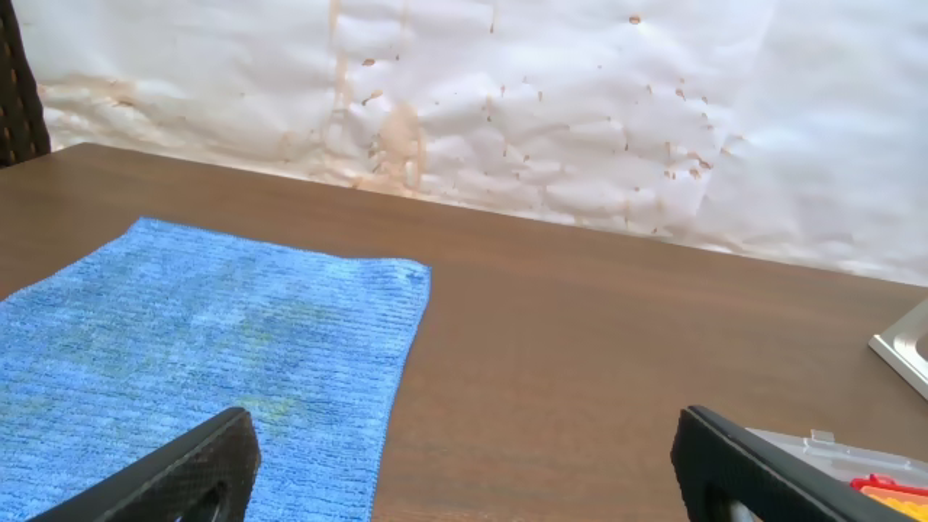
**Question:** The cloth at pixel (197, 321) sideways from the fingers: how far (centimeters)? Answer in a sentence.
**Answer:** Compared with the fingertips, the cloth at pixel (197, 321) sits off to the side by 21.1 cm left.

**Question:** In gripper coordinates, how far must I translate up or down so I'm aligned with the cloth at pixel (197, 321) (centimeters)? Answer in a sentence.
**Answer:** The up/down move of the end effector in its own frame that lines it up with the cloth at pixel (197, 321) is 12.7 cm down.

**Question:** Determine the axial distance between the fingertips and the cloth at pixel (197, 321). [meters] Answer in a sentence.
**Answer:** The approach depth from the fingertips to the cloth at pixel (197, 321) is about 0.218 m.

